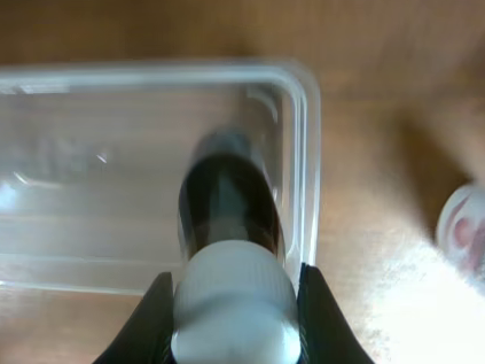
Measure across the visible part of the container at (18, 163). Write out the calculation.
Actual size ≈ 20.1 cm
Edge pixels: (84, 66), (84, 289)
Size in the image = 289 - 66 = 223 px
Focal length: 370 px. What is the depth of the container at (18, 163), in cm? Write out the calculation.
Distance = focal length * actual size / size in the image = 370 * 20.1 / 223 = 33.3 cm
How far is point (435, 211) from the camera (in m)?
0.284
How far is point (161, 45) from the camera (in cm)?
28.8
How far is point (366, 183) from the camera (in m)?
0.287
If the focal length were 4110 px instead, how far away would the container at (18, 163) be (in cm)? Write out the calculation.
Distance = focal length * actual size / size in the image = 4110 * 20.1 / 223 = 370.5 cm
